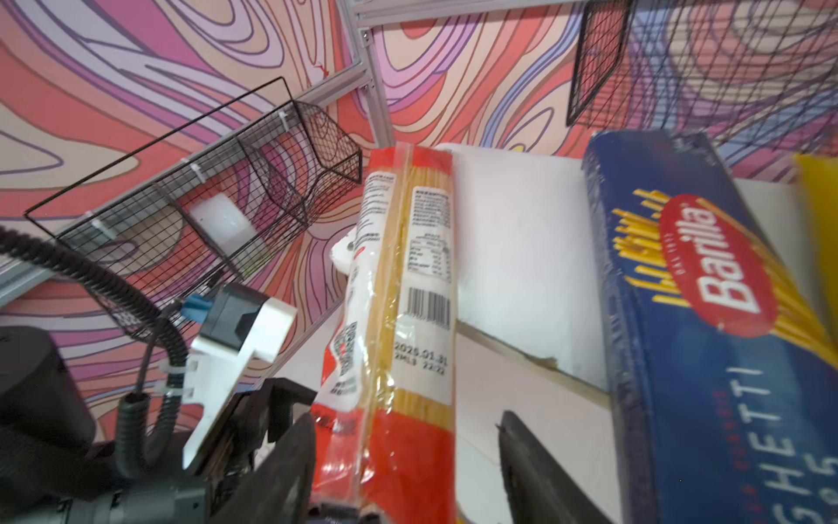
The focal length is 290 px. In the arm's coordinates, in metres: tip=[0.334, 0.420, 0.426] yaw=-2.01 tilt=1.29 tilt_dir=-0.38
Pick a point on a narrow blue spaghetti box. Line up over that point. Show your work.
Narrow blue spaghetti box: at (722, 355)
Where the gripper would land: (421, 467)
Error right in the picture ≈ 0.119 m
Error up in the picture ≈ 0.022 m
Picture right, in the arm's axes = (cos(yaw), sin(yaw)) = (cos(-2.01), sin(-2.01)) = (-0.425, -0.905)
Picture up, in the arm's axes = (-sin(yaw), cos(yaw)) = (0.905, -0.425)
Move = error right × picture right + error up × picture up = 0.119 × (-0.425, -0.905) + 0.022 × (0.905, -0.425) = (-0.031, -0.117) m
Target = tip + move = (0.334, 0.420) + (-0.031, -0.117) = (0.303, 0.303) m
Length of the move = √((-0.031)² + (-0.117)²) = 0.121 m
Already lined up (within 0.02 m)? 0.121 ≥ 0.02, so no
